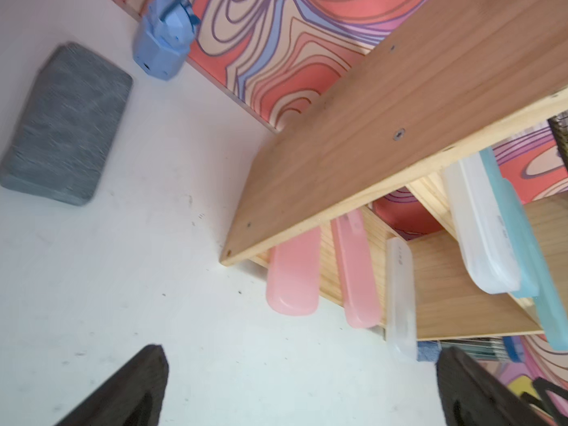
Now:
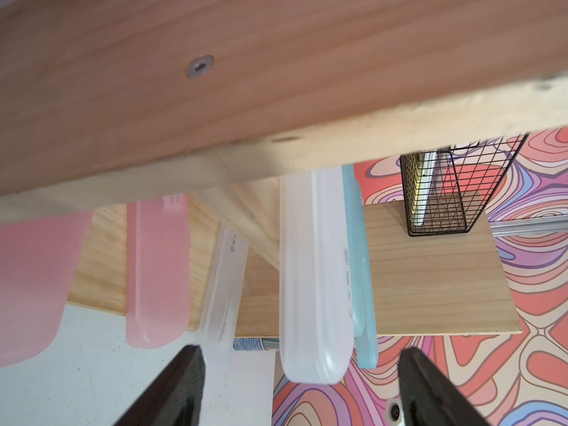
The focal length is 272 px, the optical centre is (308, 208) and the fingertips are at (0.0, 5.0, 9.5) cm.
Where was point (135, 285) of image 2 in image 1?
[346, 282]
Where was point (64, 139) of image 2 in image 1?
[348, 181]
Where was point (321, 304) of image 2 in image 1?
[483, 237]
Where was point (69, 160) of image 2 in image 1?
[355, 187]
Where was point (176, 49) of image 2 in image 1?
[383, 130]
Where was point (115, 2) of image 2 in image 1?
[337, 120]
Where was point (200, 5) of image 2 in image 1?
[386, 107]
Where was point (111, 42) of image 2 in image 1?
[347, 138]
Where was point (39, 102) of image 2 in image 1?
[325, 173]
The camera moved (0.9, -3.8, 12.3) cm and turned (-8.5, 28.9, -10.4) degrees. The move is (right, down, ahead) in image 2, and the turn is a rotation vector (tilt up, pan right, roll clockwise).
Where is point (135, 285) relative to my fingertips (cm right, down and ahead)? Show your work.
Same point in image 1: (346, 282)
Lens distortion: small
With the camera's turn undone = (346, 282) rotated by (8.5, -28.9, 10.4) degrees = (194, 236)
Disparity in x = 194 - 135 = 59 px
Pixels from centre = 194 - 308 = -114 px
Depth = (focal length · move right - pixels from centre · move ahead) / disparity = (272 · 0.9 - (-114) · 12.3) / 59 = (244.8 - (-1402.2)) / 59 = 1647 / 59 = 27.9 cm
Right of the camera ≈ -17.9 cm
Down from the camera ≈ 7.4 cm
From the fingertips = (right, down, depth) - fingertips = (-17.9, 7.4, 27.9) - (0.0, 5.0, 9.5) = (-17.9, 2.4, 18.4) cm
Between the fingers? no
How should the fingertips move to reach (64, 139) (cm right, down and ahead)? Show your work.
Same point in image 1: (348, 181)
Lens distortion: small
With the camera's turn undone = (348, 181) rotated by (8.5, -28.9, 10.4) degrees = (215, 131)
Disparity in x = 215 - 64 = 151 px
Pixels from centre = 215 - 308 = -93 px
Depth = (focal length · move right - pixels from centre · move ahead) / disparity = (272 · 0.9 - (-93) · 12.3) / 151 = (244.8 - (-1143.9)) / 151 = 1388.7 / 151 = 9.2 cm
Right of the camera = (x - centre x) · depth / focal length = (64 - 308) · 9.2 / 272 = -8.3 cm
Down from the camera = (y - centre y) · depth / focal length = (139 - 208) · 9.2 / 272 = -2.3 cm
From the fingertips = (right, down, depth) - fingertips = (-8.3, -2.3, 9.2) - (0.0, 5.0, 9.5) = (-8.3, -7.3, -0.3) cm
Between the fingers? no
